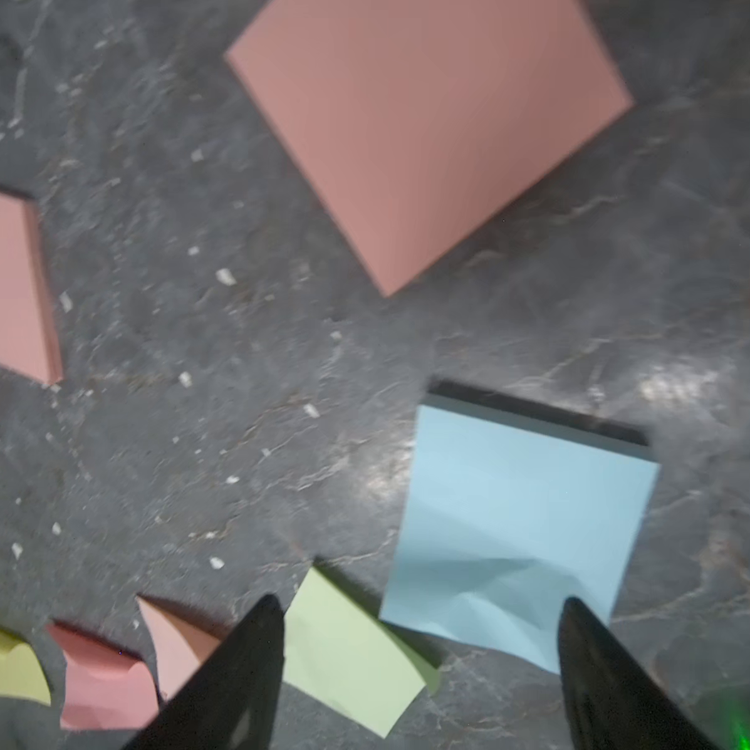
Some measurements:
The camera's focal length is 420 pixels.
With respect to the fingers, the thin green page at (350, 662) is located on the left.
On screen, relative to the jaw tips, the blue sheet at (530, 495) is higher.
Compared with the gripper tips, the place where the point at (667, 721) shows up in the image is lower.
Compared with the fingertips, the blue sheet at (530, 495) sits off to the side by 1.4 in to the right.
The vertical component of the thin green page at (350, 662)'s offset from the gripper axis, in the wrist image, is 5.2 in down.
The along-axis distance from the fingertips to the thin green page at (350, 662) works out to 2.7 in.
